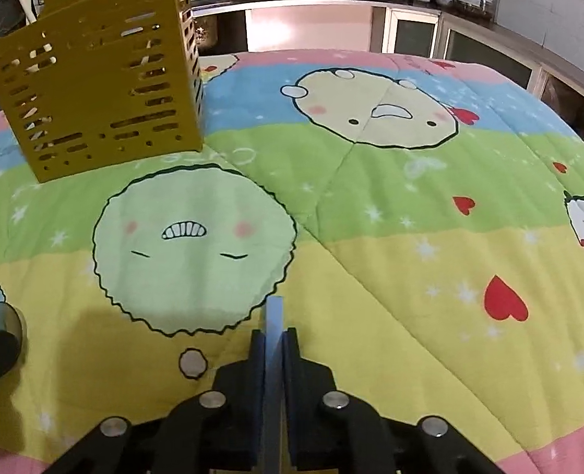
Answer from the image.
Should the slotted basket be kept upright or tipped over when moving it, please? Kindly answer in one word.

upright

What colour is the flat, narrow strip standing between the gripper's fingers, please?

pale blue-grey

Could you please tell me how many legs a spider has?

A spider has eight legs.

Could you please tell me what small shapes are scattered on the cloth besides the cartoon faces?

hearts and stars

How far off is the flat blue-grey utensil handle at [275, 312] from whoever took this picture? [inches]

5

